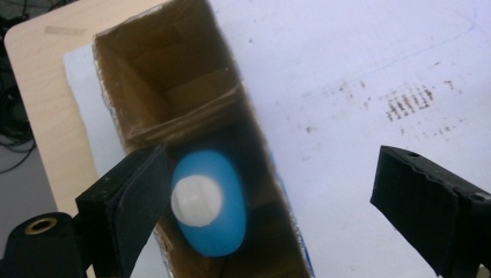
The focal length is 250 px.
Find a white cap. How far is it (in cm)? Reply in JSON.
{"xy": [197, 199], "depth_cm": 15.6}
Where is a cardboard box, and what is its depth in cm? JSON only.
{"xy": [176, 95], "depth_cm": 36.0}
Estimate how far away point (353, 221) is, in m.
0.342
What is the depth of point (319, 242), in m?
0.341
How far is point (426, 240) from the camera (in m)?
0.071
